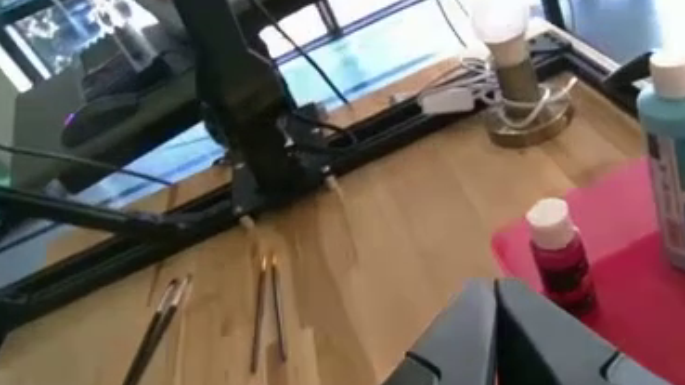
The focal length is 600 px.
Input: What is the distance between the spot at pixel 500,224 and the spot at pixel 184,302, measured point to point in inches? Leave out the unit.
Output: 13.2
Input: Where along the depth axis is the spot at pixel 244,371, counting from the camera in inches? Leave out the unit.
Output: 20.8
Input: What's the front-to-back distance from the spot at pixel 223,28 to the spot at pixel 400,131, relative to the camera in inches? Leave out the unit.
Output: 4.1
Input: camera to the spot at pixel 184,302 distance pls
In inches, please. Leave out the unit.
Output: 25.6
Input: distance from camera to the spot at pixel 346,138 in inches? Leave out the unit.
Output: 29.4
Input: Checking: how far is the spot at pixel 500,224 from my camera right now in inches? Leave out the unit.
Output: 20.8
